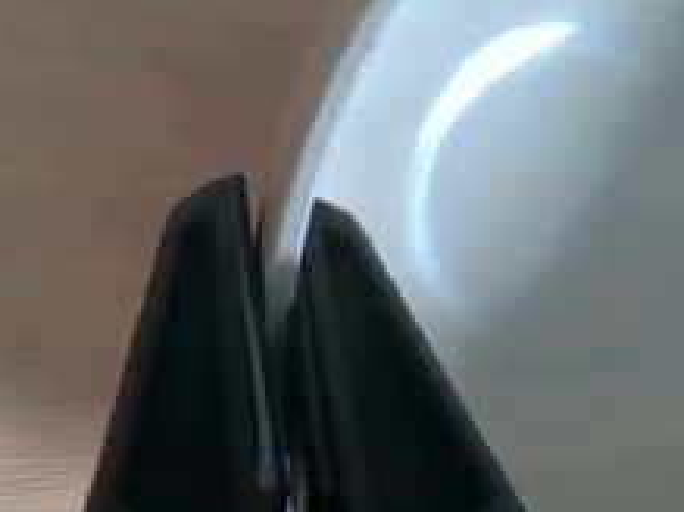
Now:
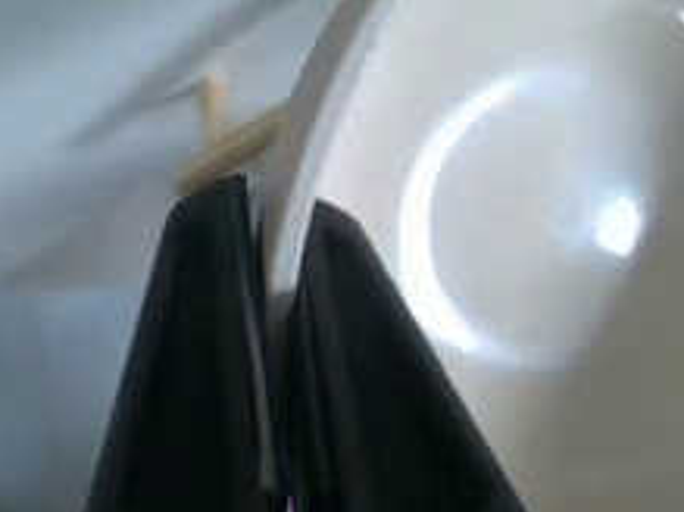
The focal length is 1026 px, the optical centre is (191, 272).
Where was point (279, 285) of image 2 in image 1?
on the gripper
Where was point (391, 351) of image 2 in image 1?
on the gripper
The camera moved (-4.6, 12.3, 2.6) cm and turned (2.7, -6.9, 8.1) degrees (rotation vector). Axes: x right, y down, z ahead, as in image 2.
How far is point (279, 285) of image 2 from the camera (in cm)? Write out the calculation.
Same point in image 1: it moves with the camera, so can't triangulate
Estimated depth ≈ 10.2 cm
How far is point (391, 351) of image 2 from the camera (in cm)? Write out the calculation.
Same point in image 1: it moves with the camera, so can't triangulate
Estimated depth ≈ 9.3 cm
